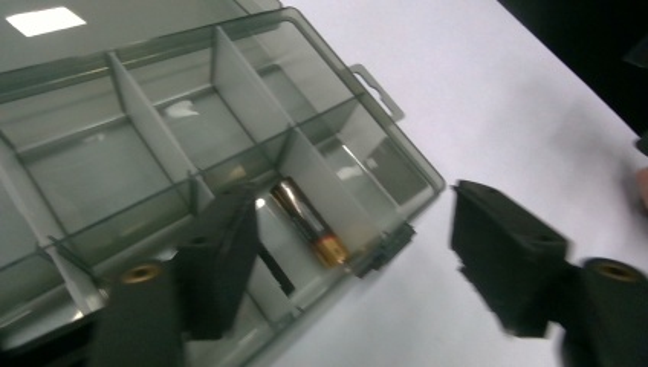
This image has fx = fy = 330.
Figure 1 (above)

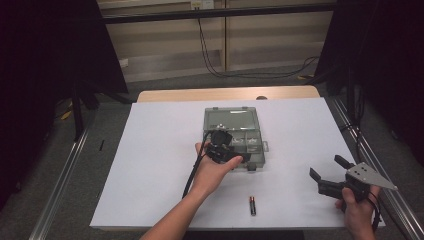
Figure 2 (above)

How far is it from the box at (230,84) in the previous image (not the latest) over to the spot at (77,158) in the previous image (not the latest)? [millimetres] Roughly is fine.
approx 78 millimeters
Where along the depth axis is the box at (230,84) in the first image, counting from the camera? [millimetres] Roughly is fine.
The camera is 174 millimeters from the box at (230,84) in the first image.
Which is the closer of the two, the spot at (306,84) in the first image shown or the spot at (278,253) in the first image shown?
It looks like the spot at (278,253) in the first image shown is nearer.
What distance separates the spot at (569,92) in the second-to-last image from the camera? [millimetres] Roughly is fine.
Around 339 millimeters.
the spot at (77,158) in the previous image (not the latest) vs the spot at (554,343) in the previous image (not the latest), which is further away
I think the spot at (554,343) in the previous image (not the latest).
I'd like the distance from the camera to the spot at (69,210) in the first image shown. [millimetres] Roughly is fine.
About 140 millimeters.
